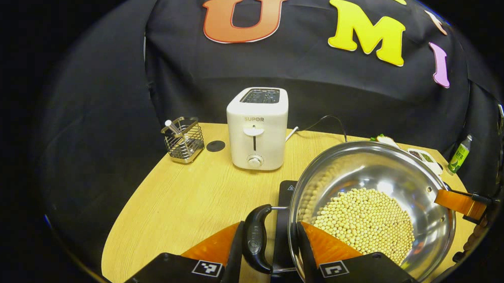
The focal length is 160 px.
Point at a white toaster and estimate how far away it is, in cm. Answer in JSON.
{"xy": [258, 108], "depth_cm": 26.4}
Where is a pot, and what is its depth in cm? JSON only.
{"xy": [370, 165], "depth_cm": 21.3}
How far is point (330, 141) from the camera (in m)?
0.485
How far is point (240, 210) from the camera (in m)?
0.254
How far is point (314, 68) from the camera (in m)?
0.459
